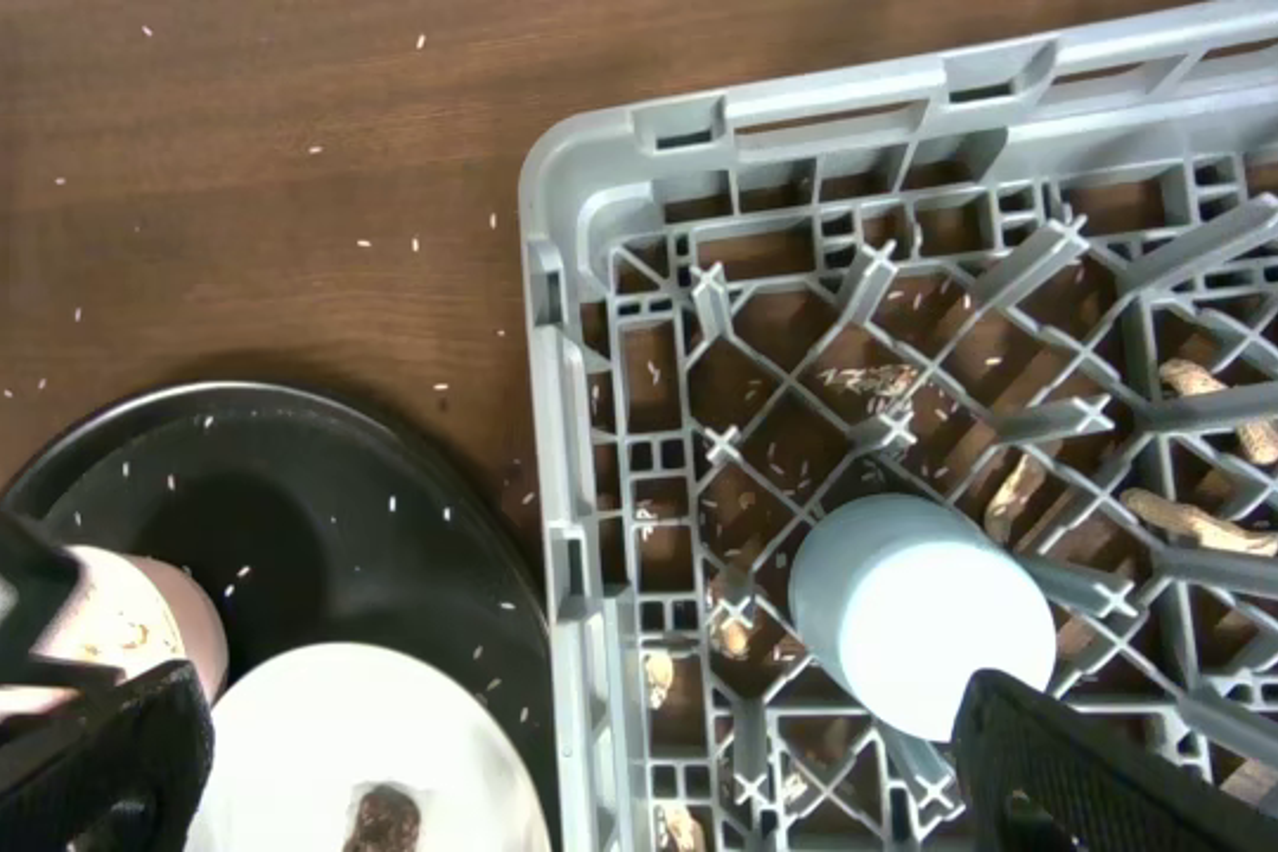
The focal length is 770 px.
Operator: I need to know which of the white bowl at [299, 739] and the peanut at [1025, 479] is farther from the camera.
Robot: the white bowl
